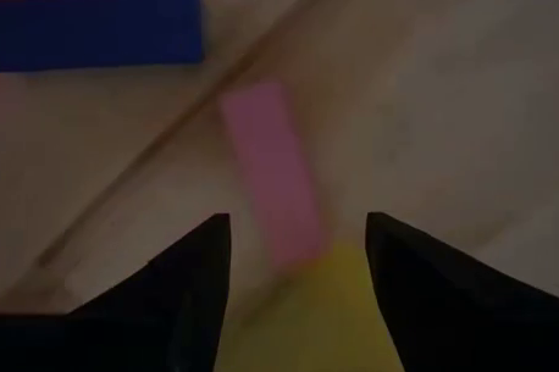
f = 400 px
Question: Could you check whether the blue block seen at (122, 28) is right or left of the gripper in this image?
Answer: left

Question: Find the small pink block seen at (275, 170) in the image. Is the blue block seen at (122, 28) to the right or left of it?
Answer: left

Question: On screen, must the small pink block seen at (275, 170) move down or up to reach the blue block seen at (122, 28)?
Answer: up

